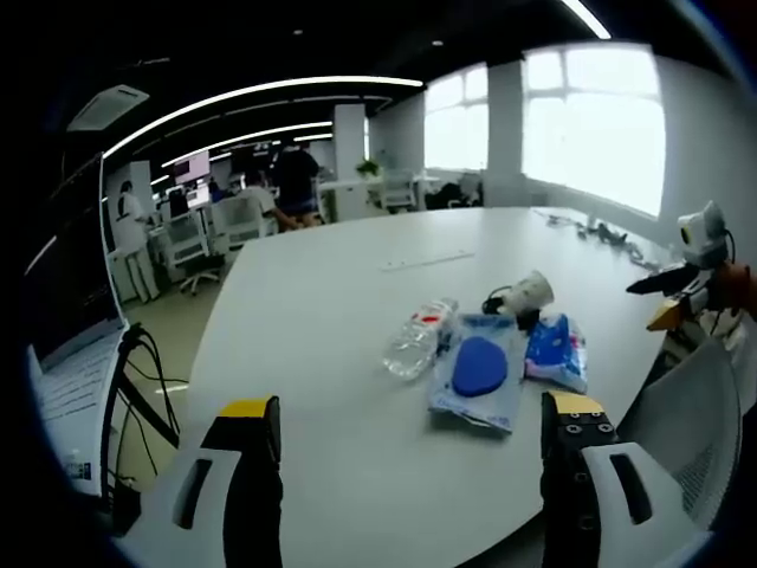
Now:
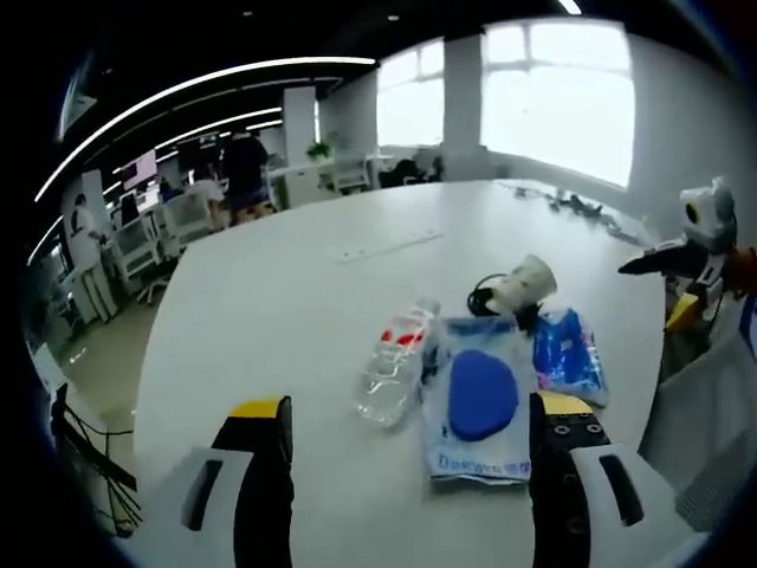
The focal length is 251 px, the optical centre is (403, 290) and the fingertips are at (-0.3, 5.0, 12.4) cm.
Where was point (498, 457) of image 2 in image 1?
[484, 410]
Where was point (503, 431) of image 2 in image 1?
[492, 394]
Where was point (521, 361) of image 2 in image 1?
[514, 349]
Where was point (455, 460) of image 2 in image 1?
[451, 404]
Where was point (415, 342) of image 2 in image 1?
[435, 323]
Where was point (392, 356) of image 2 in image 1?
[417, 329]
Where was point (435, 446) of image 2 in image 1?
[438, 393]
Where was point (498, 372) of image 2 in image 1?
[495, 354]
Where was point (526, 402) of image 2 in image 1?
[514, 378]
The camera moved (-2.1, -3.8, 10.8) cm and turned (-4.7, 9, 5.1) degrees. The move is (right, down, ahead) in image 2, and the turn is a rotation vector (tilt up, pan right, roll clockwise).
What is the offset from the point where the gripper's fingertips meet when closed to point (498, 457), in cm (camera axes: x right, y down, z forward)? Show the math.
In image 1: (484, 410)
Lens distortion: too large to triangulate
Estimated depth ≈ 18.0 cm
Right of the camera ≈ 8.7 cm
Down from the camera ≈ 15.1 cm
Offset = (right, down, depth) - fingertips = (8.7, 15.1, 18.0) - (-0.3, 5.0, 12.4) = (9.0, 10.1, 5.6) cm
Is that point where the fingertips would close? no
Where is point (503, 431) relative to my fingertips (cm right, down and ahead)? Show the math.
In image 1: (492, 394)
Lens distortion: too large to triangulate
Estimated depth ≈ 20.4 cm
Right of the camera ≈ 9.8 cm
Down from the camera ≈ 13.7 cm
Offset = (right, down, depth) - fingertips = (9.8, 13.7, 20.4) - (-0.3, 5.0, 12.4) = (10.1, 8.7, 8.0) cm
Is that point where the fingertips would close? no
